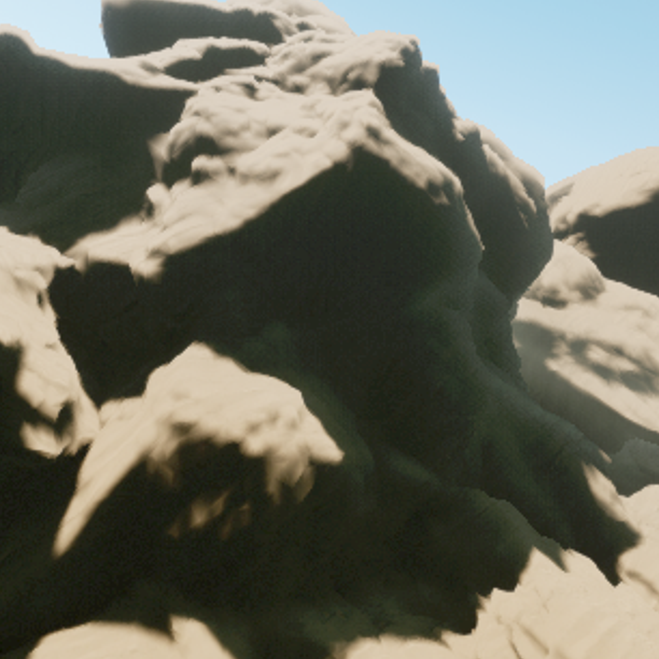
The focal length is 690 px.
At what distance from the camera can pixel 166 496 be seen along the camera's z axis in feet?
93.0

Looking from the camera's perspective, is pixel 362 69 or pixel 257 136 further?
pixel 362 69

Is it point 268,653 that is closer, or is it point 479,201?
point 268,653

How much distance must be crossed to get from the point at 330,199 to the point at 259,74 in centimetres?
1731

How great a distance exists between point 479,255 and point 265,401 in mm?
24117

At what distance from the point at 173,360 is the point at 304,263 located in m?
11.8

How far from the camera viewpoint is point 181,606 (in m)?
27.0

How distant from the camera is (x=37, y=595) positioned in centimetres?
2616

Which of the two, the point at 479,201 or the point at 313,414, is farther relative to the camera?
the point at 479,201

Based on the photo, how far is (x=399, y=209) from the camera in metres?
43.0

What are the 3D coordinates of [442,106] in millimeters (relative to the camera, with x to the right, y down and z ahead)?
(10516, -21020, 63027)

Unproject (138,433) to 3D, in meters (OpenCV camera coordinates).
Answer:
(-8.01, 4.17, 29.18)

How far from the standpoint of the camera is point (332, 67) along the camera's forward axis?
5113 centimetres

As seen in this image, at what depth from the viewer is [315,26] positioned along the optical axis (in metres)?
61.5

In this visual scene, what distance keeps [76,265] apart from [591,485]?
38039 millimetres

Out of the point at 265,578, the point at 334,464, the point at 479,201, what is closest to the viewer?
the point at 265,578

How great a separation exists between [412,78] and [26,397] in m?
43.7

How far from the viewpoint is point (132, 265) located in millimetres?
35784

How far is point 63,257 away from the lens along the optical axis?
3553cm

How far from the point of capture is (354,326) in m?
41.7

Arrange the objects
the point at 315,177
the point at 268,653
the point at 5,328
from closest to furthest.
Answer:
1. the point at 5,328
2. the point at 268,653
3. the point at 315,177

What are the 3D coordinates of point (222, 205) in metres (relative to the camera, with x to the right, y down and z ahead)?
(-6.21, -7.32, 39.00)

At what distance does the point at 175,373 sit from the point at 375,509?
11.7 metres
